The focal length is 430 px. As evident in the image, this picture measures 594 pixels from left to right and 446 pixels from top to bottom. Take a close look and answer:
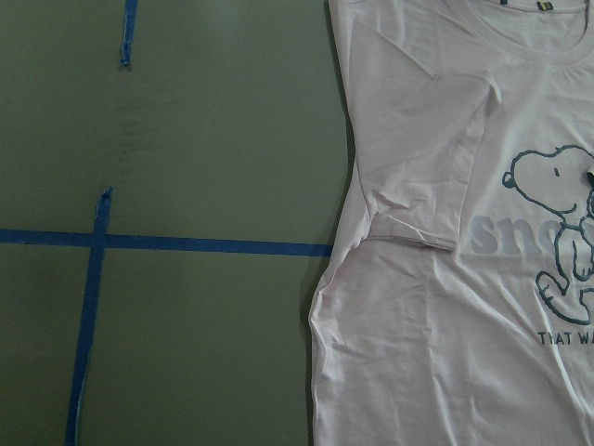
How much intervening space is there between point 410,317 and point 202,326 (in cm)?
16.3

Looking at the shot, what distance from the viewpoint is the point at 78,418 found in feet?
0.939

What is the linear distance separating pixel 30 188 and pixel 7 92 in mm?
82

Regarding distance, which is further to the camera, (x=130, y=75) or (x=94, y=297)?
(x=130, y=75)

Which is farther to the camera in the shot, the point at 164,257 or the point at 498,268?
the point at 498,268

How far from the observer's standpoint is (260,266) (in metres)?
0.336

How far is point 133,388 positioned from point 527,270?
1.093 ft

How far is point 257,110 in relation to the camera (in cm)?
37.2

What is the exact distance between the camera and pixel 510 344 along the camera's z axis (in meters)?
0.357

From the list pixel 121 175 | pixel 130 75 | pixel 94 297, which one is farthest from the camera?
pixel 130 75

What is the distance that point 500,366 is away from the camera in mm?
350

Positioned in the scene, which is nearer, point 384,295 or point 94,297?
point 94,297

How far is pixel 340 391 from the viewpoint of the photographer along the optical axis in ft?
1.059

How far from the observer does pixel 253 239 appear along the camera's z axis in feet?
1.119

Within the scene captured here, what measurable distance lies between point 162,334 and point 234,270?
2.68 inches

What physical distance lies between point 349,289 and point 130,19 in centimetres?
29.5

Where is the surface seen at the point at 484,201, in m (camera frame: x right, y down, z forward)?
(0.169, -0.022, 0.390)

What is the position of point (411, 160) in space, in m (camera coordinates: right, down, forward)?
(0.102, -0.058, 0.385)

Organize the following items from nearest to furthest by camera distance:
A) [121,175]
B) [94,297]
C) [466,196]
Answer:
[94,297]
[121,175]
[466,196]

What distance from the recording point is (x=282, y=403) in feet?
1.027

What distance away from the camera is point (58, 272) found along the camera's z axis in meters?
0.307

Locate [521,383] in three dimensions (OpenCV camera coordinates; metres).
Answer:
(0.182, 0.128, 0.350)

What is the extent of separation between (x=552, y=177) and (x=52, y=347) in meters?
0.446
